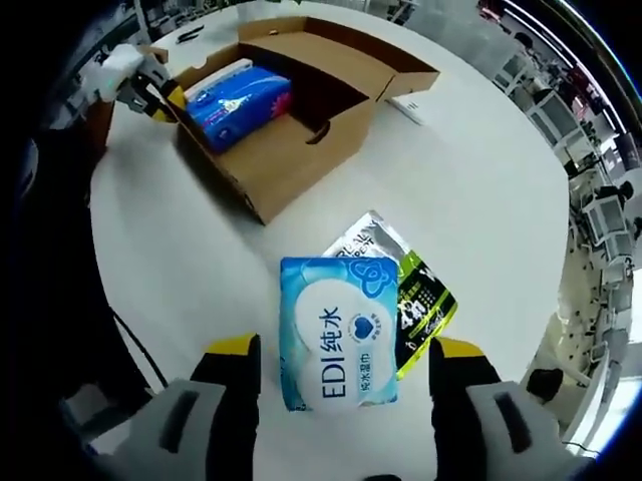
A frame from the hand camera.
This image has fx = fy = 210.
The distance from the camera to the flat white card at (406, 106) is 30.1 centimetres.
With the blue soft pack at (239, 100) set to zero depth, the spot at (183, 152) sits at 4.0 centimetres.
Measured from the camera, the spot at (228, 122) is 20.3 centimetres away.
The direct distance between the blue soft pack at (239, 100) and the light-blue wet-wipe pack at (336, 332) works out to 27.5 centimetres.
Of the two, the brown cardboard shoe box at (290, 151) and the spot at (474, 360), the one nearest the camera is the spot at (474, 360).
Measured point to point, the spot at (343, 123) and the brown cardboard shoe box at (290, 151) are 6.2 centimetres apart.
